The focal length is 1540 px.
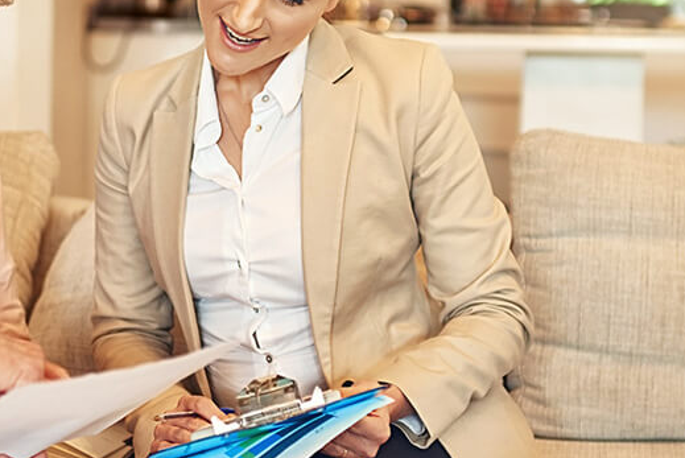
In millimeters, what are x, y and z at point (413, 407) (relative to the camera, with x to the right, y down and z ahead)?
(86, 218, 1892)

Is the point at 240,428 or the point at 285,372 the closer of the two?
the point at 240,428

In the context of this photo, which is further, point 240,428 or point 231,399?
point 231,399

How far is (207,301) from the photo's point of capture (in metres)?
2.07

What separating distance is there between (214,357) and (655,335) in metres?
1.17

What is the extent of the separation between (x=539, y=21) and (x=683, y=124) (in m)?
0.95

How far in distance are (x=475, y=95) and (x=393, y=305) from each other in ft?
13.1

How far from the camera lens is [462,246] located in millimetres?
2051

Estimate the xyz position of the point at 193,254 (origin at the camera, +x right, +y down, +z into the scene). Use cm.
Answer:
(-20, 3, 203)

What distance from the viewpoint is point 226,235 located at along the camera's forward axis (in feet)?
6.66

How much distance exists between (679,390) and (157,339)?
0.82 m

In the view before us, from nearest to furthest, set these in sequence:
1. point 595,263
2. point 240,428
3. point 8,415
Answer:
point 8,415
point 240,428
point 595,263

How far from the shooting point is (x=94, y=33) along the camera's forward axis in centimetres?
566

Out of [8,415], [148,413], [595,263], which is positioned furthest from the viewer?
[595,263]

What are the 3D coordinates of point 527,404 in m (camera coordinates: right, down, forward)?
(0.29, 0.27, 2.42)

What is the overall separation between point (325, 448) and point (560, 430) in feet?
2.13

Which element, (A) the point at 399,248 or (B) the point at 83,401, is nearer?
(B) the point at 83,401

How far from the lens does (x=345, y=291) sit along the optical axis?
6.64ft

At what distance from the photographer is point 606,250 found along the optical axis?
7.94 ft

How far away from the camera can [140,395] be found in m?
1.40

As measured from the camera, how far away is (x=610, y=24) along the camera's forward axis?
5.62 meters

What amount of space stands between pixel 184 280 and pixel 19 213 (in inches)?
24.6

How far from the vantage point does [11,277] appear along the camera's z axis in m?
2.01
